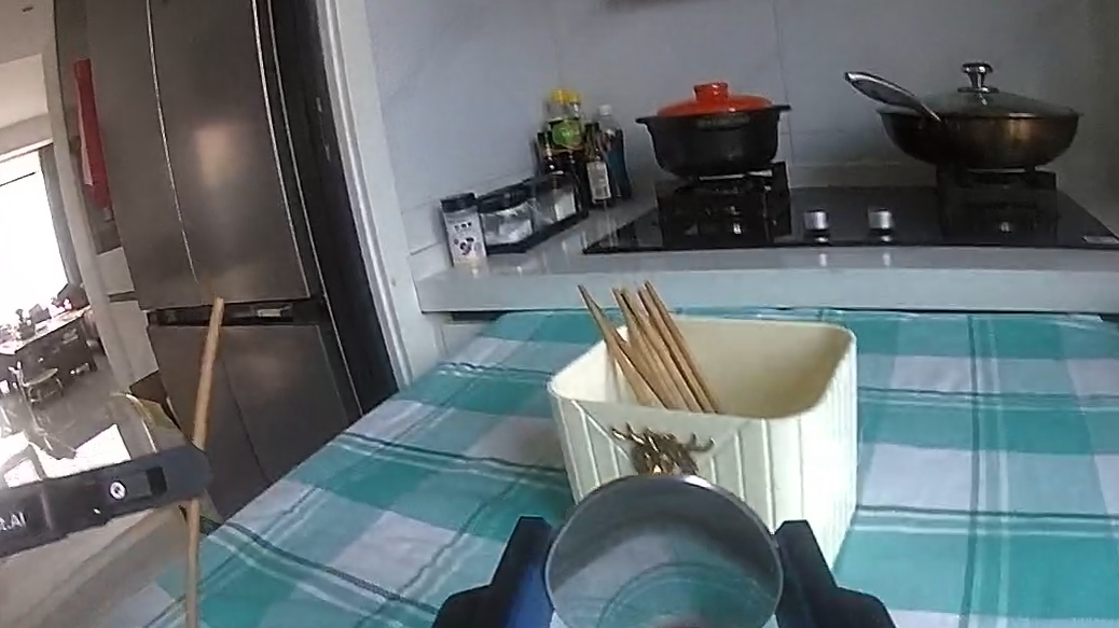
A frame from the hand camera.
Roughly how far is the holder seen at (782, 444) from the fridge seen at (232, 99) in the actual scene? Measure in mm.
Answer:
~1091 mm
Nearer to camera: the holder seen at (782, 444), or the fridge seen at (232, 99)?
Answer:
the holder
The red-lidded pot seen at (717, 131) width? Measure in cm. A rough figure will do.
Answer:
~21 cm
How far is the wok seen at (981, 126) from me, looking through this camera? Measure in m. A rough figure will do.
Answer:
~0.77 m
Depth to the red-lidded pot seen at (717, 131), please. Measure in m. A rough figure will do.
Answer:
~0.97 m
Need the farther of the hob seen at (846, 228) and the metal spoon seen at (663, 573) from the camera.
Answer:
the hob
